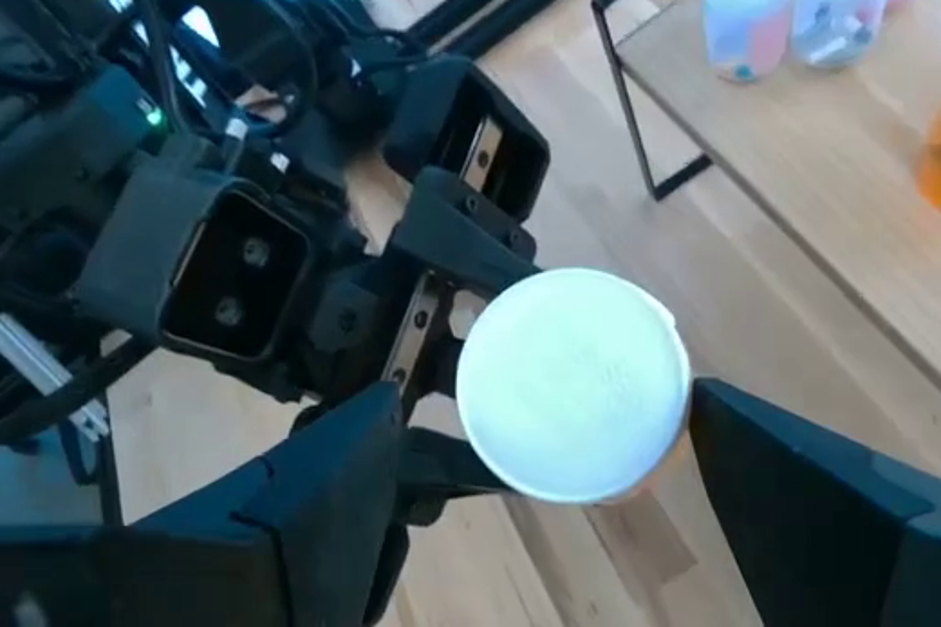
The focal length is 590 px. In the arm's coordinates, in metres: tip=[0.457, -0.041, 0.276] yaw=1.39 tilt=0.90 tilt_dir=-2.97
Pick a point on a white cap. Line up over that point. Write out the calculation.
White cap: pixel (571, 383)
Spot straight below the gripper: (554, 405)
Error right in the image: about 0.004 m
Error up in the image: about 0.004 m
Image right, in the arm's axes = (cos(yaw), sin(yaw)) = (cos(1.39), sin(1.39)) = (0.180, 0.984)
Image up, in the arm's axes = (-sin(yaw), cos(yaw)) = (-0.984, 0.180)
Move = error right * image right + error up * image up = 0.004 * (0.180, 0.984) + 0.004 * (-0.984, 0.180) = (-0.003, 0.005) m
Goal = tip + move = (0.457, -0.041) + (-0.003, 0.005) = (0.454, -0.036) m
Length of the move = sqrt((-0.003)^2 + 0.005^2) = 0.006 m
Lined up before moving (within 0.02 m)? 0.006 < 0.02, so yes
